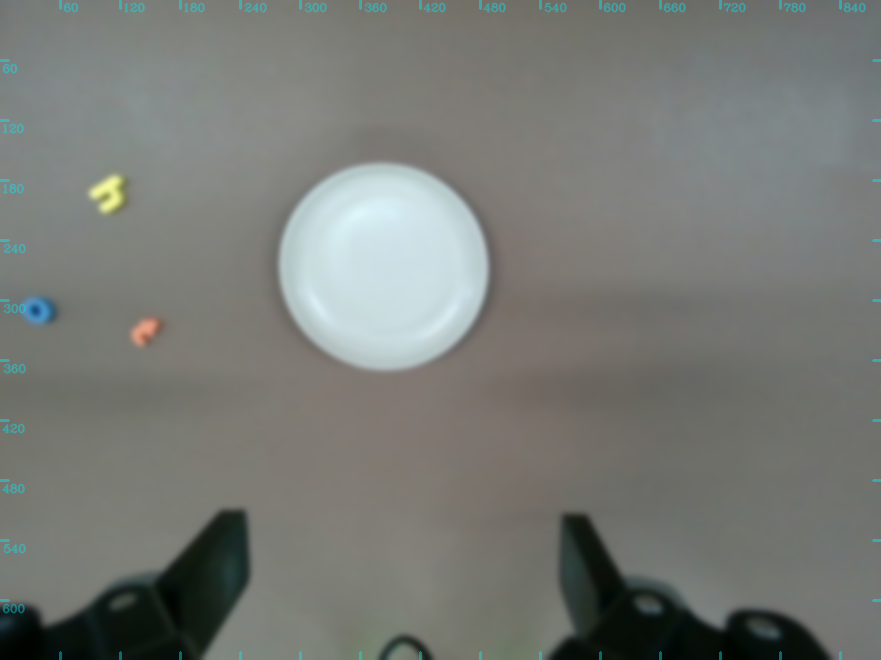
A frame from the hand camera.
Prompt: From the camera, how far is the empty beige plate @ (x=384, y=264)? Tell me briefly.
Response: The estimated depth of the empty beige plate @ (x=384, y=264) from the camera is 0.528m.

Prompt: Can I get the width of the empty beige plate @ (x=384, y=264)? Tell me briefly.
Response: Edge to edge, the empty beige plate @ (x=384, y=264) spans 0.198m.

